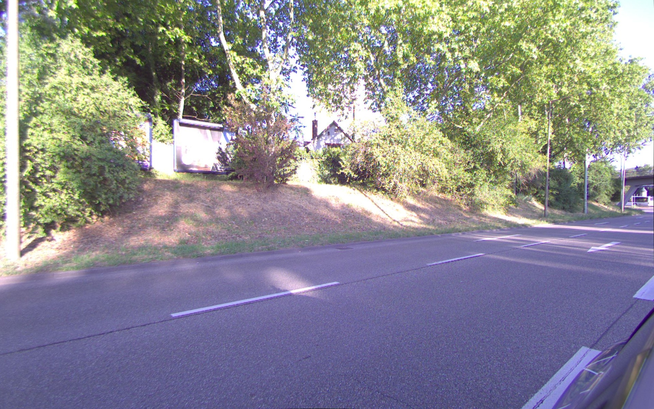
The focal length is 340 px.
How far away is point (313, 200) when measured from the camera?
56.3ft

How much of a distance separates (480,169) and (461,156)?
5.90 feet

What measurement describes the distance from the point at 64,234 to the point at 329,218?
9.62 metres

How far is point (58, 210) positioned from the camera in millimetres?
9941

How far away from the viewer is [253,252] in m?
9.46

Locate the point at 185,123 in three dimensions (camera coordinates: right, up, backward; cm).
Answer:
(-781, 424, -1928)

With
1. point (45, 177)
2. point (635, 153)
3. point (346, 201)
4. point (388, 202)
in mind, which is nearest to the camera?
point (45, 177)

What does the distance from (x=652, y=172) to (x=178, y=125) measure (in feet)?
243

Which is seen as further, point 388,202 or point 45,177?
point 388,202

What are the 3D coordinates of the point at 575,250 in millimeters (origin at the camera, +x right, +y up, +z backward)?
(8070, -1528, -10778)

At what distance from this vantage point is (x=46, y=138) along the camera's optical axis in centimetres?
807

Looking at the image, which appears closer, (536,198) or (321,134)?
(321,134)

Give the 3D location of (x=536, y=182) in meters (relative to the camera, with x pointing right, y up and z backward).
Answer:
(24.24, 2.01, -38.30)

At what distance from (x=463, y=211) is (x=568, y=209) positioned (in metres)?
23.4

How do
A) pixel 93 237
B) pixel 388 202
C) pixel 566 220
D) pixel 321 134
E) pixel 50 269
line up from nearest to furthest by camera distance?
pixel 50 269, pixel 93 237, pixel 388 202, pixel 566 220, pixel 321 134

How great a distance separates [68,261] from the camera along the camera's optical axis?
730 cm

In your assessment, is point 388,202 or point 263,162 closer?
point 263,162

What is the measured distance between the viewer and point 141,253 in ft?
27.1

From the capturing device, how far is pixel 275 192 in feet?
52.5

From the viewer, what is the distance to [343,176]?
88.1 feet

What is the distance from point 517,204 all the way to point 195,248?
28412mm

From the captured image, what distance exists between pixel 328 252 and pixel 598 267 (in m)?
6.58

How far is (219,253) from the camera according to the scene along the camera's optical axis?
29.5 ft
